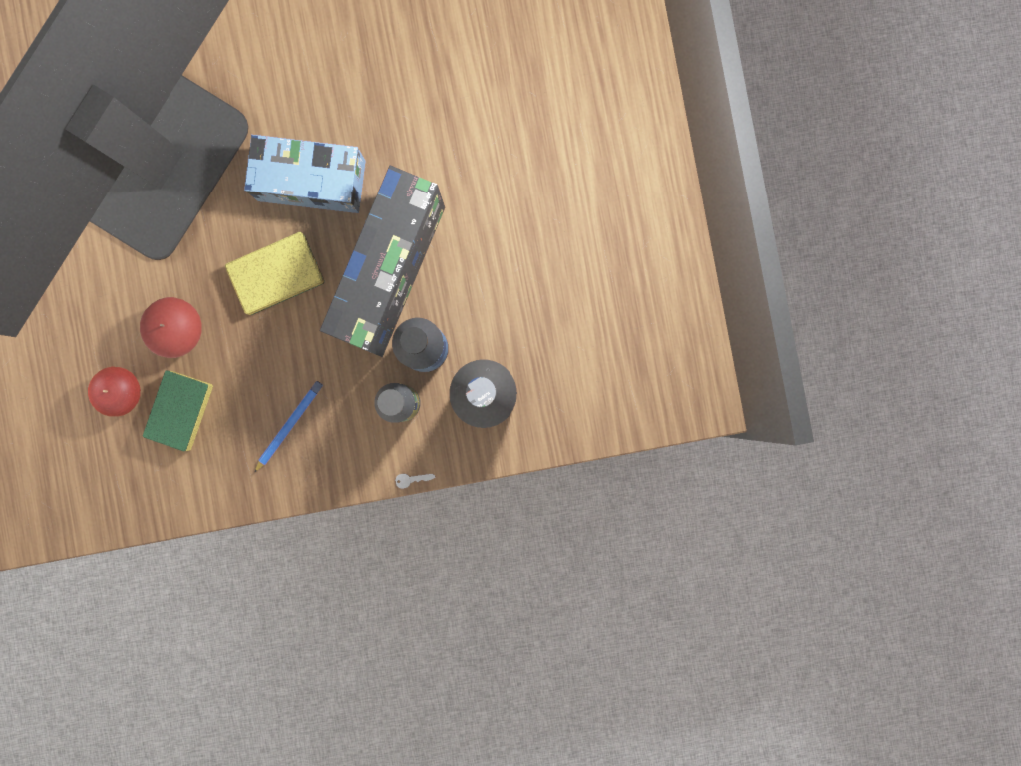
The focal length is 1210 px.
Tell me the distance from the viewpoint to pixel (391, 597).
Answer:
~2.26 metres
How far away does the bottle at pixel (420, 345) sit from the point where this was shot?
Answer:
~1.35 metres
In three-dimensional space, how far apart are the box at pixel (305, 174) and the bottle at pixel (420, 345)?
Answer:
~0.28 metres
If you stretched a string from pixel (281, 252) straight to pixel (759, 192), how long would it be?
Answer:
~0.60 metres
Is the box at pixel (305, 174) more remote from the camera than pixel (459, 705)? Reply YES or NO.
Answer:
NO
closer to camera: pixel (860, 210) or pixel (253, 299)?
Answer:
Pixel (253, 299)
